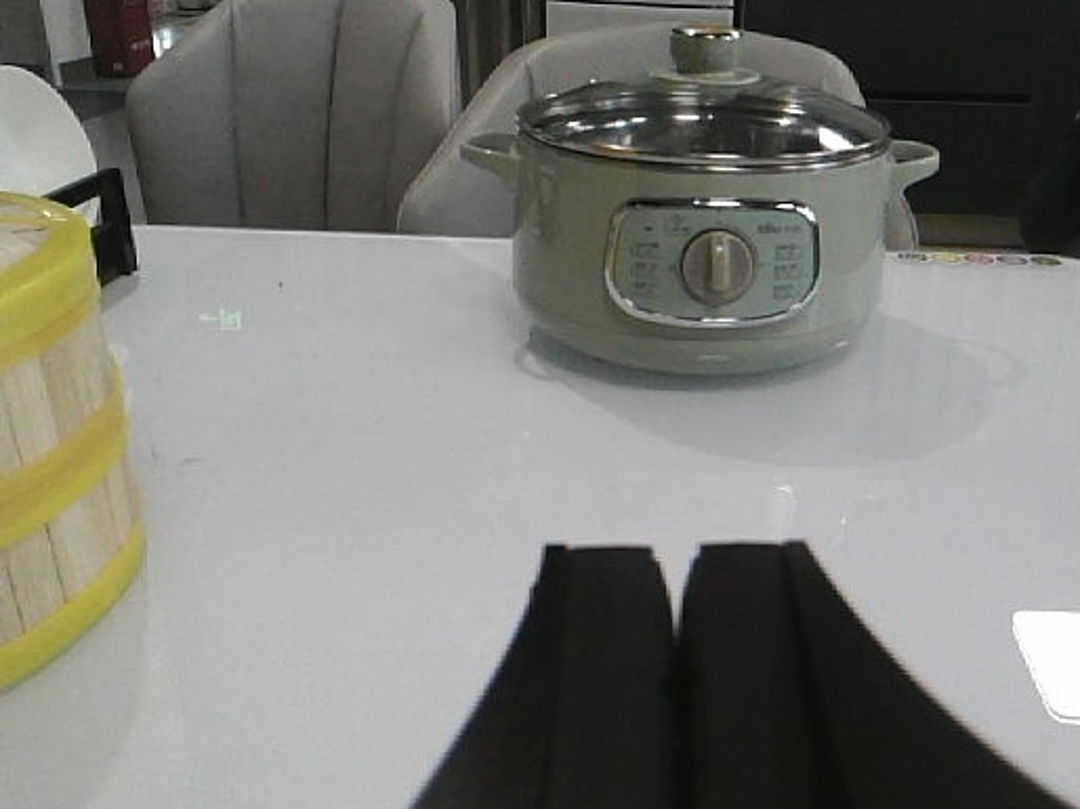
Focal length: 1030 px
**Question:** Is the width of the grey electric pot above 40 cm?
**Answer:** no

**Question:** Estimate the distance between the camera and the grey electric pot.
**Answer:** The camera is 56.6 cm from the grey electric pot.

